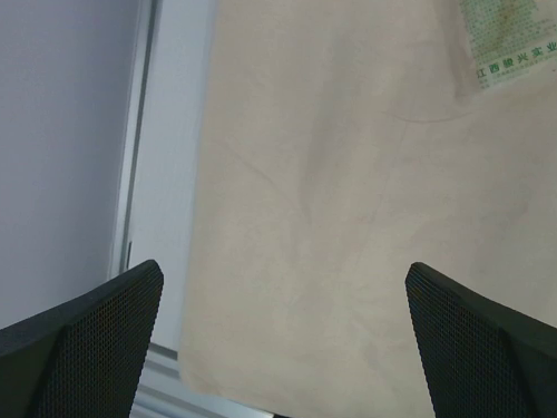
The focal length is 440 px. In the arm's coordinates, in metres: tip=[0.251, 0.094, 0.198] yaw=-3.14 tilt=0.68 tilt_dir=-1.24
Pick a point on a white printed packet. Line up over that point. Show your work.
White printed packet: at (523, 6)
Where the gripper would land: (348, 185)
Error right in the image ≈ 0.099 m
Error up in the image ≈ 0.113 m
Image right, in the arm's axes = (cos(yaw), sin(yaw)) = (cos(-3.14), sin(-3.14)) = (-1.000, -0.002)
Image up, in the arm's axes = (-sin(yaw), cos(yaw)) = (0.002, -1.000)
Move = error right × image right + error up × image up = 0.099 × (-1.000, -0.002) + 0.113 × (0.002, -1.000) = (-0.099, -0.113) m
Goal = tip + move = (0.251, 0.094) + (-0.099, -0.113) = (0.152, -0.019) m
Distance to move = √((-0.099)² + (-0.113)²) = 0.150 m
Lined up already (within 0.02 m)? 0.150 ≥ 0.02, so no
